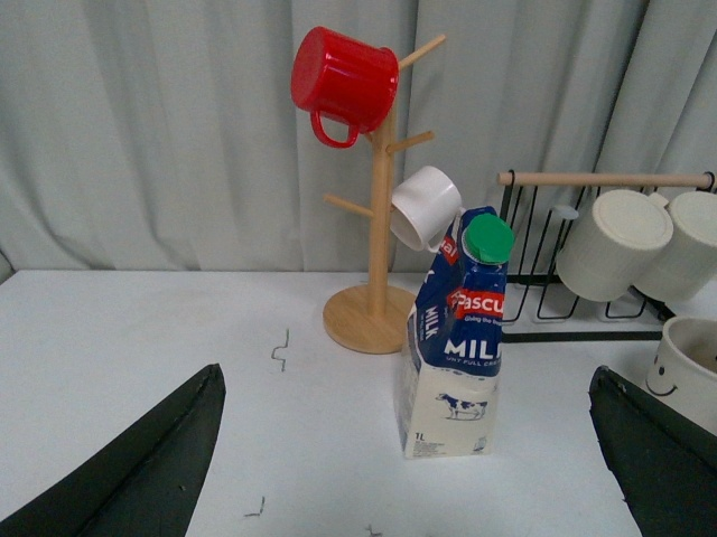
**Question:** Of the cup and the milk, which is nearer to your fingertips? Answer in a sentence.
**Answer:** It's the milk that's closer.

